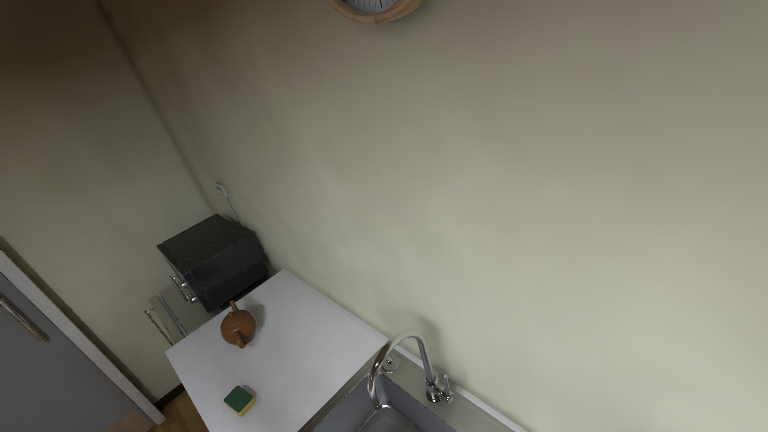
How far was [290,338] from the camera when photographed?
1455 millimetres

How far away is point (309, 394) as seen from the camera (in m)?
1.22

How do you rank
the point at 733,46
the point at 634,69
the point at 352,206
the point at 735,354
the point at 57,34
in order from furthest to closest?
1. the point at 57,34
2. the point at 352,206
3. the point at 735,354
4. the point at 634,69
5. the point at 733,46

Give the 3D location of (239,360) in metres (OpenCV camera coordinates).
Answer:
(-0.570, 0.570, 1.417)

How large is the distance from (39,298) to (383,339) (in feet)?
5.63

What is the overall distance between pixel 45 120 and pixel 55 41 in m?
0.37

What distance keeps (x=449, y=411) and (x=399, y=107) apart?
35.17 inches

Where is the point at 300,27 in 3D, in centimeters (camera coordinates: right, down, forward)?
(-18.0, -40.7, 77.5)

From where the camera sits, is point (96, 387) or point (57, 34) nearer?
point (57, 34)

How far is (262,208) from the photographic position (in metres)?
1.61

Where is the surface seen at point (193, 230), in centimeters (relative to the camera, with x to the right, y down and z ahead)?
(-106.4, 8.1, 200.5)

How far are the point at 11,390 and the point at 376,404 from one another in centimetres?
204.5

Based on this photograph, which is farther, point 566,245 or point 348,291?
point 348,291

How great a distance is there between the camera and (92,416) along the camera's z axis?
204.1 centimetres

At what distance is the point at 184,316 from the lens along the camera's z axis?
1.82 metres

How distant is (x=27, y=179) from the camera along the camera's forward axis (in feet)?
5.58

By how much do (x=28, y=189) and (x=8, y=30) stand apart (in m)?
0.70

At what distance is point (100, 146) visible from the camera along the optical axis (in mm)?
1860

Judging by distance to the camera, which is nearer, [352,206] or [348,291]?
[352,206]

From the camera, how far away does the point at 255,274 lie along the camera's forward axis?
1.90 m

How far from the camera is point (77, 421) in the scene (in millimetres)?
1994

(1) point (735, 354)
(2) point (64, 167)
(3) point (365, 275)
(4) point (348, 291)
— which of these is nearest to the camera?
(1) point (735, 354)

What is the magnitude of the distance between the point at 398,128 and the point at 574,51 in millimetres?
352
